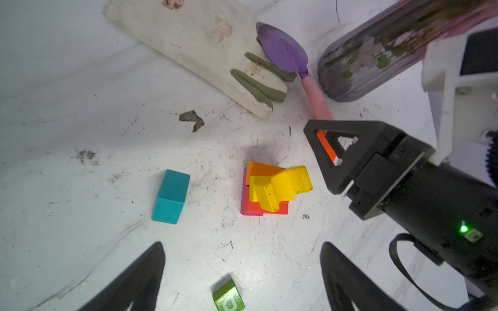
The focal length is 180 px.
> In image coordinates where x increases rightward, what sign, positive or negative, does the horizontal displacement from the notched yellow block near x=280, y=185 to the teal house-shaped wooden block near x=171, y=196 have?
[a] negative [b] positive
a
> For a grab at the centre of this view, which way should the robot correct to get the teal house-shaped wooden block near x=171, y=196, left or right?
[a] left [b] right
a
